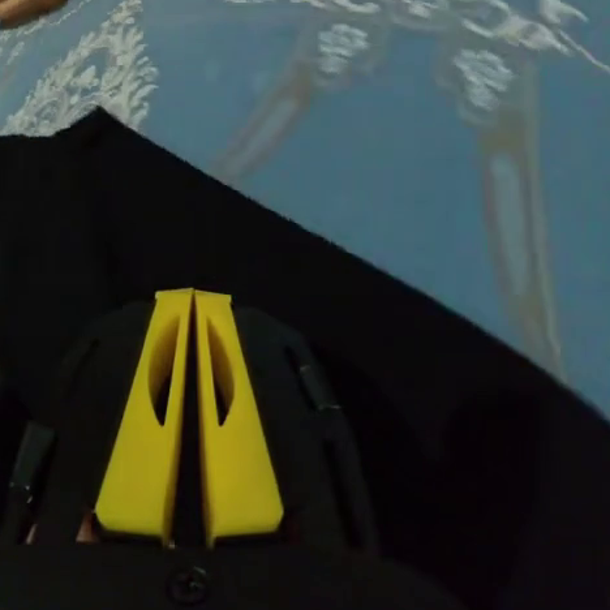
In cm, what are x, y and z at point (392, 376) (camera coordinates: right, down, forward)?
(7.4, 5.7, 30.4)

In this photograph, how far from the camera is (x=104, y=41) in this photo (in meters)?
0.526

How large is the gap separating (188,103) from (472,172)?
0.357 metres

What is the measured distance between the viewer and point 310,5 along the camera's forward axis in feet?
1.322

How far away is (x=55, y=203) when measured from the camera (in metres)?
0.429

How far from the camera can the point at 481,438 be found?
0.917 feet

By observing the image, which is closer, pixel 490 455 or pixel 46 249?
pixel 490 455

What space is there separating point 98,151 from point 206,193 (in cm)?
20.5

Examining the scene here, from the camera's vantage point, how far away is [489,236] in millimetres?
312

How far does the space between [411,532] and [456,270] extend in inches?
8.71

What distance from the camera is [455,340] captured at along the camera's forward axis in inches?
11.77

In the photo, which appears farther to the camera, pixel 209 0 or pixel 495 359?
pixel 209 0

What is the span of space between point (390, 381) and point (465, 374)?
0.205 ft

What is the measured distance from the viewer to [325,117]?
373 millimetres

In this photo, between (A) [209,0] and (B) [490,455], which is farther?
(A) [209,0]

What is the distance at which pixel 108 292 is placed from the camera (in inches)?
15.21

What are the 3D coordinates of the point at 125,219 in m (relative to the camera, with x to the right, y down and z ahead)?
(-0.212, -0.107, 0.400)

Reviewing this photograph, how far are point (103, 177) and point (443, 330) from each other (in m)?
0.439

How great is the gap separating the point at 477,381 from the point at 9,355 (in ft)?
1.890

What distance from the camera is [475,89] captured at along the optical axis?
33.1 centimetres

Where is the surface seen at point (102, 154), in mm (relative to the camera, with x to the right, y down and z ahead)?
(-269, -216, 431)
